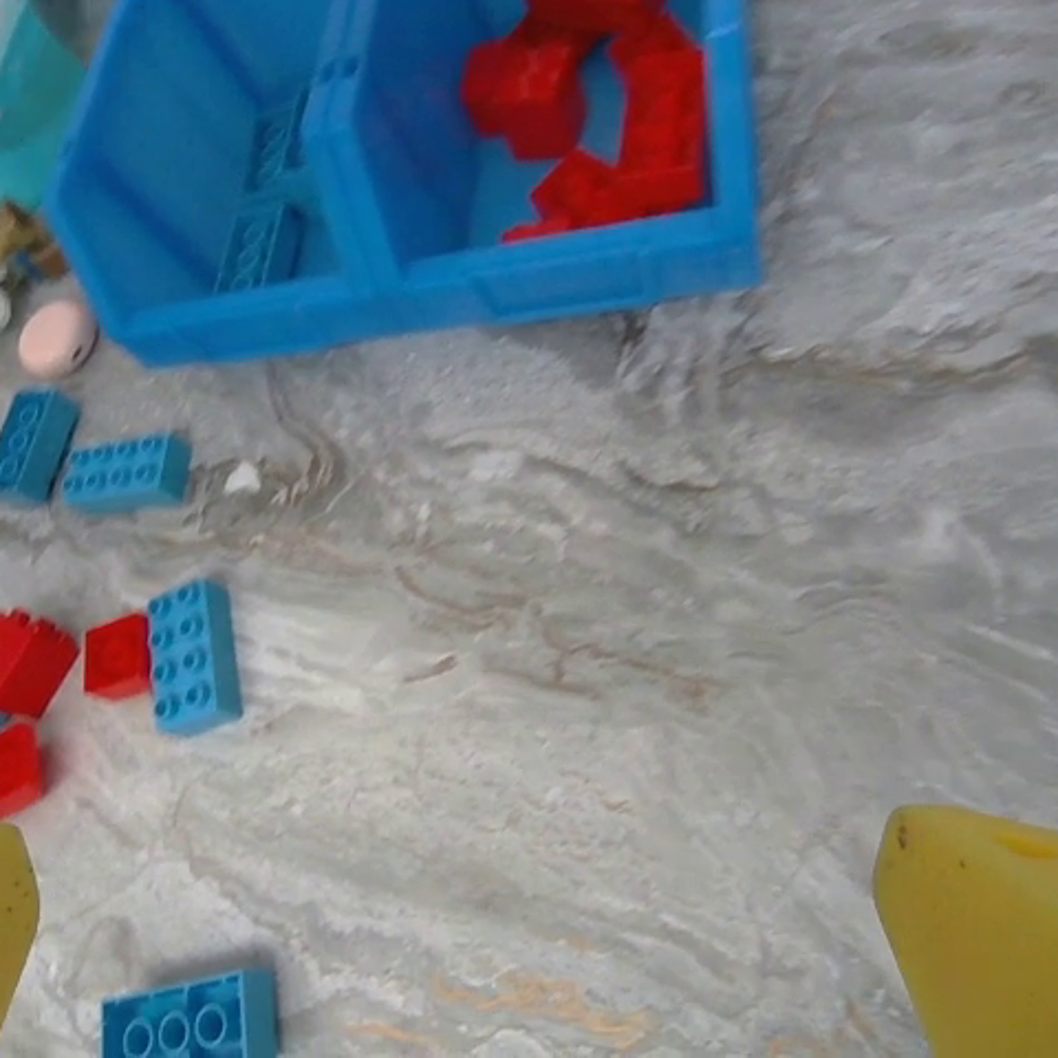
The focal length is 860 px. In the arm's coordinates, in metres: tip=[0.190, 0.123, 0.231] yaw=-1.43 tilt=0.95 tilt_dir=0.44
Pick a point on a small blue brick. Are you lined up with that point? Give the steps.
Small blue brick: at (190, 618)
Spot straight below the gripper: (722, 911)
Offset right in the image ~ -0.205 m
Offset up in the image ~ 0.123 m
Image right, in the arm's axes = (cos(yaw), sin(yaw)) = (cos(-1.43), sin(-1.43)) = (0.140, -0.990)
Image up, in the arm's axes = (-sin(yaw), cos(yaw)) = (0.990, 0.140)
Move = offset right * image right + offset up * image up = -0.205 * (0.140, -0.990) + 0.123 * (0.990, 0.140) = (0.093, 0.220) m
Target = tip + move = (0.190, 0.123) + (0.093, 0.220) = (0.283, 0.343) m
Length of the move = sqrt(0.093**2 + 0.220**2) = 0.239 m
Lined up (within 0.02 m)? 0.239 >= 0.02, so no
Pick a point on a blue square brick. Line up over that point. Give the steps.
Blue square brick: at (142, 472)
Spot straight below the gripper: (722, 911)
Offset right in the image ~ -0.246 m
Offset up in the image ~ 0.207 m
Image right, in the arm's axes = (cos(yaw), sin(yaw)) = (cos(-1.43), sin(-1.43)) = (0.140, -0.990)
Image up, in the arm's axes = (-sin(yaw), cos(yaw)) = (0.990, 0.140)
Move = offset right * image right + offset up * image up = -0.246 * (0.140, -0.990) + 0.207 * (0.990, 0.140) = (0.170, 0.273) m
Target = tip + move = (0.190, 0.123) + (0.170, 0.273) = (0.360, 0.396) m
Length of the move = sqrt(0.170**2 + 0.273**2) = 0.322 m
Lined up before moving (within 0.02 m)? 0.322 >= 0.02, so no
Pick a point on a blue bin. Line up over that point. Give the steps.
Blue bin: at (378, 241)
Spot straight below the gripper: (722, 911)
Offset right in the image ~ -0.088 m
Offset up in the image ~ 0.250 m
Image right, in the arm's axes = (cos(yaw), sin(yaw)) = (cos(-1.43), sin(-1.43)) = (0.140, -0.990)
Image up, in the arm's axes = (-sin(yaw), cos(yaw)) = (0.990, 0.140)
Move = offset right * image right + offset up * image up = -0.088 * (0.140, -0.990) + 0.250 * (0.990, 0.140) = (0.235, 0.122) m
Target = tip + move = (0.190, 0.123) + (0.235, 0.122) = (0.425, 0.245) m
Length of the move = sqrt(0.235**2 + 0.122**2) = 0.265 m
Lined up before moving (within 0.02 m)? 0.265 >= 0.02, so no
